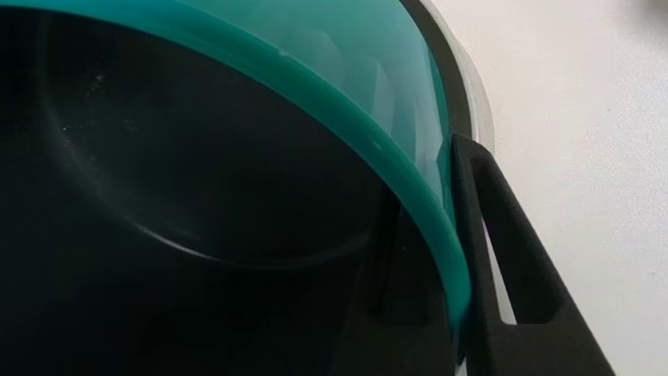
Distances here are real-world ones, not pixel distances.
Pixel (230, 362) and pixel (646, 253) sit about 14.2 cm from each other.
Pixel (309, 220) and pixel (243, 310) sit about 3.2 cm from each other.
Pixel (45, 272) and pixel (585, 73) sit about 18.1 cm from each other.
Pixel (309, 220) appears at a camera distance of 16.6 cm.
